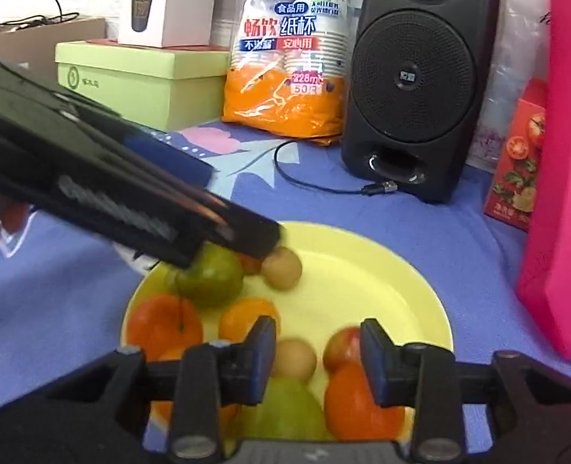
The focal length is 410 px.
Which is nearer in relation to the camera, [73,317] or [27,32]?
[73,317]

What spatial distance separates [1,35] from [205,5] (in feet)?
1.179

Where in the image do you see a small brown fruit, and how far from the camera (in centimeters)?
(282, 267), 25.7 centimeters

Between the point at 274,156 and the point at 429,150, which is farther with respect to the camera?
the point at 274,156

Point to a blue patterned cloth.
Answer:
(58, 370)

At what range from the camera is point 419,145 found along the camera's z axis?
1.144 feet

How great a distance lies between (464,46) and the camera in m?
0.294

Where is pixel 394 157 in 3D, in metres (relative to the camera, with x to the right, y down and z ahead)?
(0.103, -0.071, 0.382)

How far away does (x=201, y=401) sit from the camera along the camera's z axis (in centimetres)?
7.2

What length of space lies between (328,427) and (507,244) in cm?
23.4

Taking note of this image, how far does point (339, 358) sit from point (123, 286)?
0.484ft

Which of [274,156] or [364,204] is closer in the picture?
[364,204]

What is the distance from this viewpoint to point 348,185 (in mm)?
387

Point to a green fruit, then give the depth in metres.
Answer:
(210, 277), 0.234 metres

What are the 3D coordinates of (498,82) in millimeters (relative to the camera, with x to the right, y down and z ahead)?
(236, -167, 402)

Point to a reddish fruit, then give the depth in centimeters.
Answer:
(344,349), 19.9 centimeters

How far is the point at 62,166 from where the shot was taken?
107 millimetres

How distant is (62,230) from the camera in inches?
11.62

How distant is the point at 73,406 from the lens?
0.205ft

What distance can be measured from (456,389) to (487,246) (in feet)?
0.874

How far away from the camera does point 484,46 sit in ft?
0.948
